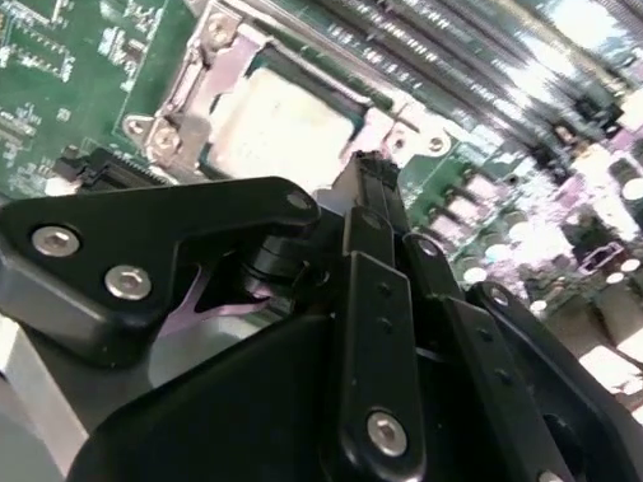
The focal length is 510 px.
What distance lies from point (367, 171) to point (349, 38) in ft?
0.145

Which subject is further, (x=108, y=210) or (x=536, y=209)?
(x=536, y=209)

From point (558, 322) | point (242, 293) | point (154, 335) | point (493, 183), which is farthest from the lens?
point (558, 322)

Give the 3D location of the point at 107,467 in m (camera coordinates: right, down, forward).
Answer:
(-0.022, 0.024, 0.054)

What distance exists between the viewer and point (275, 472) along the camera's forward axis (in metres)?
0.062

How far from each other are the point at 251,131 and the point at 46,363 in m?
0.117

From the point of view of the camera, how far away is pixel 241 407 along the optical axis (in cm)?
6.7

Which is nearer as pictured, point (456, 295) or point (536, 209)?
point (456, 295)

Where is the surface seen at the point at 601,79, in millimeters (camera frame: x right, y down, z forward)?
(89, -51, 154)

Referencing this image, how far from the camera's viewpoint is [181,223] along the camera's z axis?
89mm

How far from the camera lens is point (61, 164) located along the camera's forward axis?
6.98 inches

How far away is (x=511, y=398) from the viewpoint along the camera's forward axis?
0.080m

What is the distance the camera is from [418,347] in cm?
9.6

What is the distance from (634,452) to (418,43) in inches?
4.80

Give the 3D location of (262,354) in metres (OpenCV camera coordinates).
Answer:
(-0.009, 0.017, 0.076)

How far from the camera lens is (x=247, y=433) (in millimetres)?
64

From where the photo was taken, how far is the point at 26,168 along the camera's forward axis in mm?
202

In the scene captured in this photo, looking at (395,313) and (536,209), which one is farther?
(536,209)

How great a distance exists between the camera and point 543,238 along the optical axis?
194 mm

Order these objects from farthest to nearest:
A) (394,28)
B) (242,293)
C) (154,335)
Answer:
(394,28) → (242,293) → (154,335)

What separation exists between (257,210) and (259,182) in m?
0.011

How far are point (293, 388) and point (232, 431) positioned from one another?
0.041 feet
